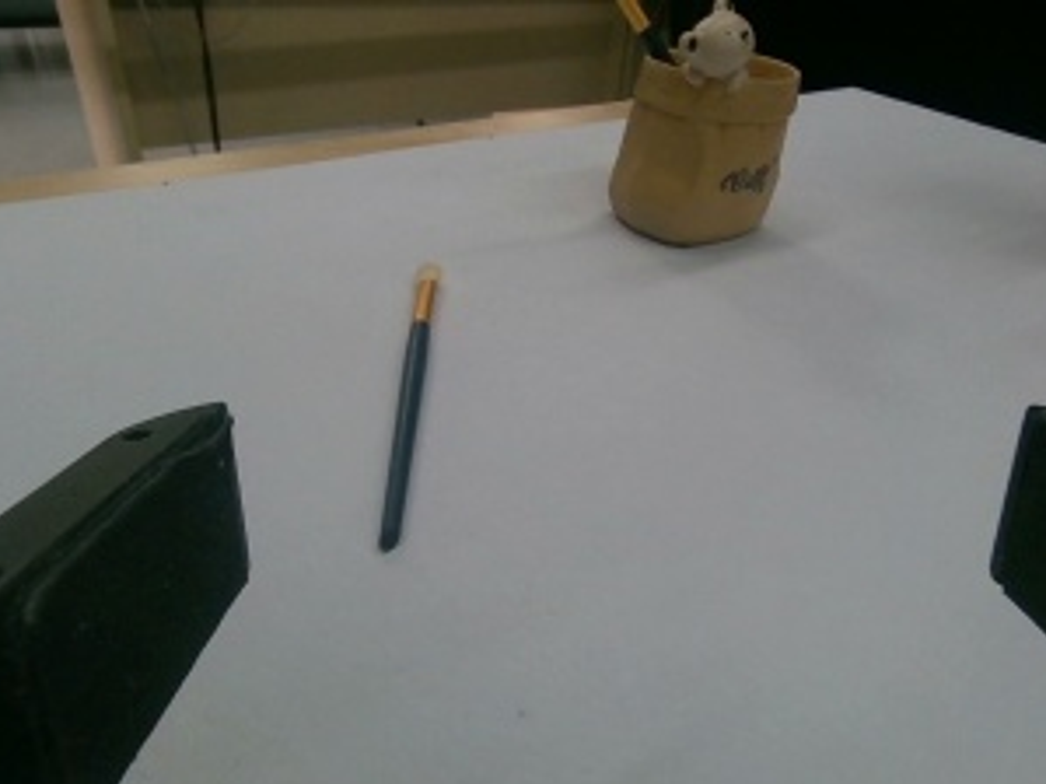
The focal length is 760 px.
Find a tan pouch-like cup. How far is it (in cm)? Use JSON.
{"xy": [694, 173], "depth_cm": 34.8}
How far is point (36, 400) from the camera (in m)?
0.237
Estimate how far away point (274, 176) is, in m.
0.405
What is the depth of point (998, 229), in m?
0.428
